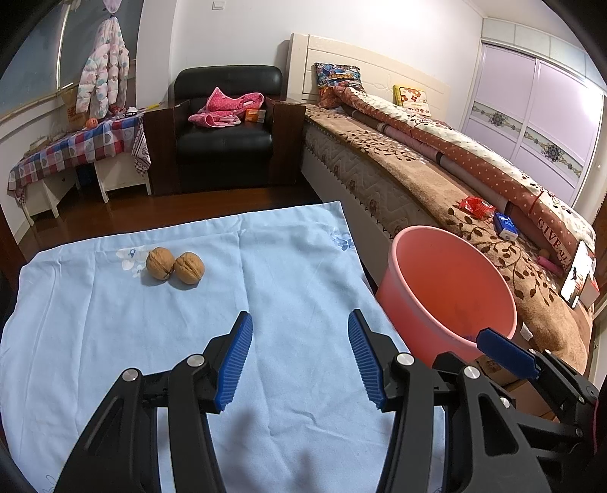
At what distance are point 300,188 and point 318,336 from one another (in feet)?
4.40

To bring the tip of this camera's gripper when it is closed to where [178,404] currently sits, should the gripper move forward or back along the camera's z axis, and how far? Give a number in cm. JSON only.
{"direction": "back", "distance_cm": 7.6}

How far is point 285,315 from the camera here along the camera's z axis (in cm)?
23.7

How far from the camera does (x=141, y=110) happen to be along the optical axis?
99.6cm

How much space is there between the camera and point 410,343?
23.5 centimetres

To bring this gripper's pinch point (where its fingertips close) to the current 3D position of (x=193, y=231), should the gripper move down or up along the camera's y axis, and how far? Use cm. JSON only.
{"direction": "up", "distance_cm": 6.9}

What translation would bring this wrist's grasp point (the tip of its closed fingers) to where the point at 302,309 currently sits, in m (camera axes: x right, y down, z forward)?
(0.001, 0.021, 0.114)

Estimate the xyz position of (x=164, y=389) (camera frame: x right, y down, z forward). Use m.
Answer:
(-0.051, 0.049, 0.066)

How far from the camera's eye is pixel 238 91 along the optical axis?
4.251 feet

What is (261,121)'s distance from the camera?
4.430 ft

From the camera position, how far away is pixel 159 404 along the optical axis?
6.2 centimetres

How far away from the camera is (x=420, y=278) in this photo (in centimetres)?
37.7

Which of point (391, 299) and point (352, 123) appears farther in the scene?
point (352, 123)

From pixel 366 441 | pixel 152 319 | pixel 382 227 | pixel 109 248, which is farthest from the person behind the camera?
pixel 382 227

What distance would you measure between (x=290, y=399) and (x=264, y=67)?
77.35 inches

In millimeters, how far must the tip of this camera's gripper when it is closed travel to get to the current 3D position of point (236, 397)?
107

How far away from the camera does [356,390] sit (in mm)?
183

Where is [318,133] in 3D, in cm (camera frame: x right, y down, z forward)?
(8.8, -64.4, 109.1)

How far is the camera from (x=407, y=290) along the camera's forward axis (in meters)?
0.23

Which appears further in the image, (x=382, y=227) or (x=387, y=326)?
(x=382, y=227)

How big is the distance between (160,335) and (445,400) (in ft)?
0.77

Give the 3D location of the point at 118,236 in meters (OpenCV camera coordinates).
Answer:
(-0.258, -0.030, 0.255)

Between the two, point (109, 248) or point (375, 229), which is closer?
point (109, 248)

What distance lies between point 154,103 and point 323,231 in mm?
1861

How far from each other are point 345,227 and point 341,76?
1.69m

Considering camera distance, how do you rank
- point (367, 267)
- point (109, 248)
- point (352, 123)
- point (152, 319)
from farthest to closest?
1. point (352, 123)
2. point (367, 267)
3. point (109, 248)
4. point (152, 319)
